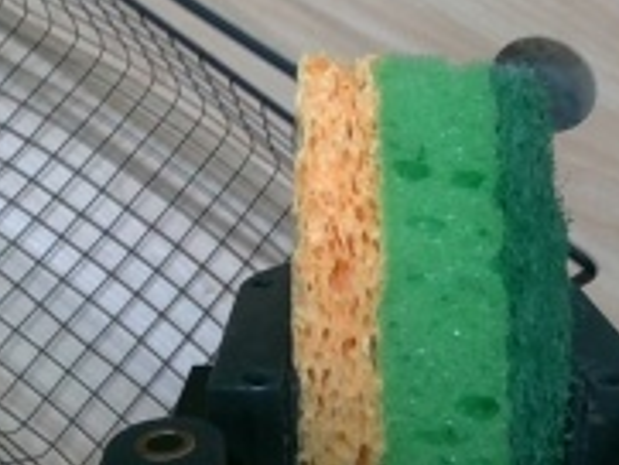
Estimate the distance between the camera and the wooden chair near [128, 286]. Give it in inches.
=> I don't see any wooden chair in this image.
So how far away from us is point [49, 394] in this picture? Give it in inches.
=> 10.9 inches
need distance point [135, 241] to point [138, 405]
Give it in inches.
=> 2.6 inches
